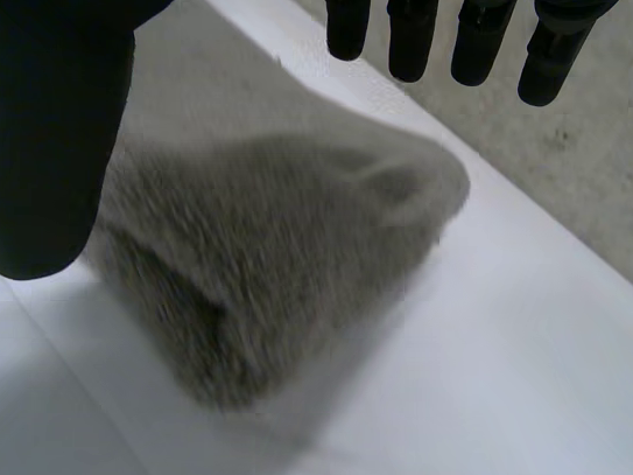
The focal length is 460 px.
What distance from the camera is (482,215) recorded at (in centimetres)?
49.2

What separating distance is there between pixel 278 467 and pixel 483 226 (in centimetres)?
32.1

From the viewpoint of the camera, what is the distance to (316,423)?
0.989 feet

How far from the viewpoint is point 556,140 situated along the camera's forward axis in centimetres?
52.5

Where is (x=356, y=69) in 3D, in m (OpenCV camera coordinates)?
(0.051, -0.215, 0.588)

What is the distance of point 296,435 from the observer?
0.960 ft

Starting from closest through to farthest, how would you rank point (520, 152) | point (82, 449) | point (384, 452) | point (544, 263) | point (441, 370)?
point (82, 449)
point (384, 452)
point (441, 370)
point (544, 263)
point (520, 152)

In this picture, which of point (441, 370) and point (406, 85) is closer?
point (441, 370)

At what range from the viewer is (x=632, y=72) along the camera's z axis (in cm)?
47.2

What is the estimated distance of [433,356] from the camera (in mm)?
358

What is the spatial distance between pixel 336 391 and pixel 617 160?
1.354 feet

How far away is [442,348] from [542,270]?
17.5cm

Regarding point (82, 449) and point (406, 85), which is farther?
point (406, 85)

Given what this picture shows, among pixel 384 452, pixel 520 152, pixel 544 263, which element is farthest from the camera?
pixel 520 152

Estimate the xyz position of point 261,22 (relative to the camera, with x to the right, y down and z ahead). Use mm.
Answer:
(-69, -271, 582)

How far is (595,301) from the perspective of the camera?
0.461 m

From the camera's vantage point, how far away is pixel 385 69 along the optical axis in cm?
61.6

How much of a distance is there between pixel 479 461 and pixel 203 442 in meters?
0.187

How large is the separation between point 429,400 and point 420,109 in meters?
0.388

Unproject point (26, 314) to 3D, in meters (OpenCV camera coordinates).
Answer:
(-0.182, 0.048, 0.289)

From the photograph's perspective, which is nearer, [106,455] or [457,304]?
[106,455]

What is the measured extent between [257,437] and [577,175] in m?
0.457

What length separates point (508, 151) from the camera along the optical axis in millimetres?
555
